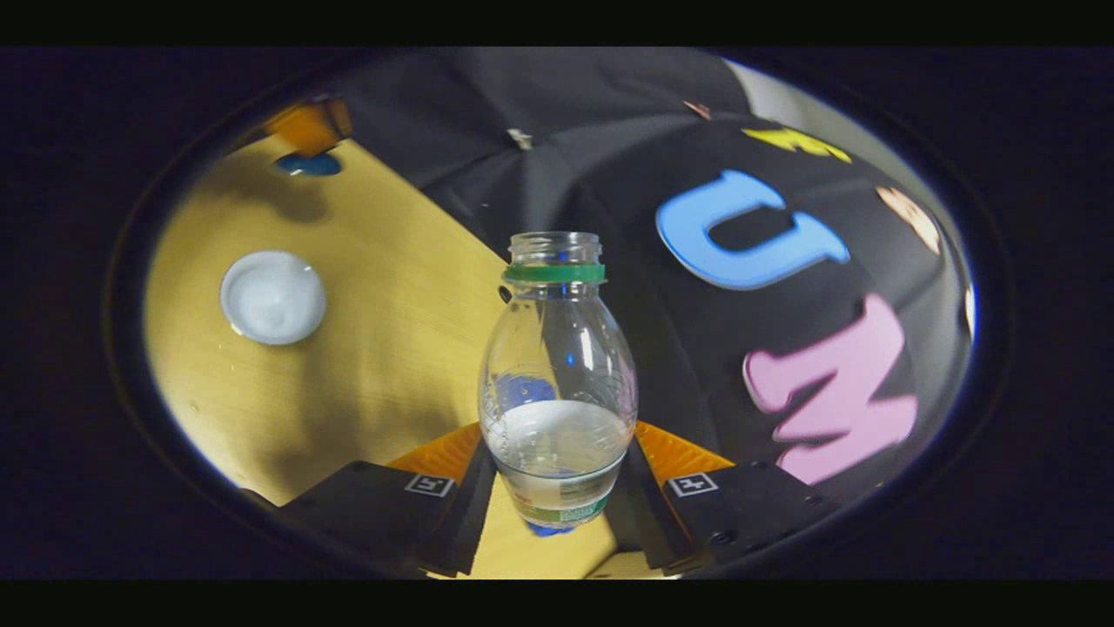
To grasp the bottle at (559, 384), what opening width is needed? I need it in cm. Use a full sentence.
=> For the bottle at (559, 384), the width is 5.8 cm.
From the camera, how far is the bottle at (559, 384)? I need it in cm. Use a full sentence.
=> From where the picture was taken, the bottle at (559, 384) is about 9.3 cm away.
